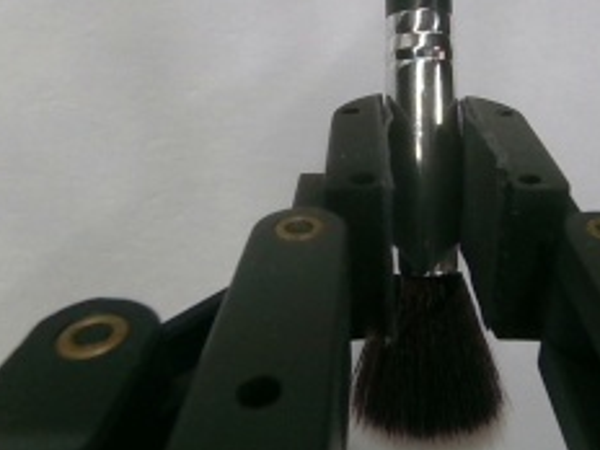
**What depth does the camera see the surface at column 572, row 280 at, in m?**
roughly 0.070 m

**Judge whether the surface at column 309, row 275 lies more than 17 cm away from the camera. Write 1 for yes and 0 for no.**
0

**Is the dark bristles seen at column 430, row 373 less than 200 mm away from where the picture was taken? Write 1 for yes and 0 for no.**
1

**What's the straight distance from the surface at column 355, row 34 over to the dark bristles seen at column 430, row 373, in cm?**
roughly 11.6 cm

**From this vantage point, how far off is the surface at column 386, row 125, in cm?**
roughly 9.9 cm

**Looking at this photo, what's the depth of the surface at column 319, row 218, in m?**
roughly 0.080 m

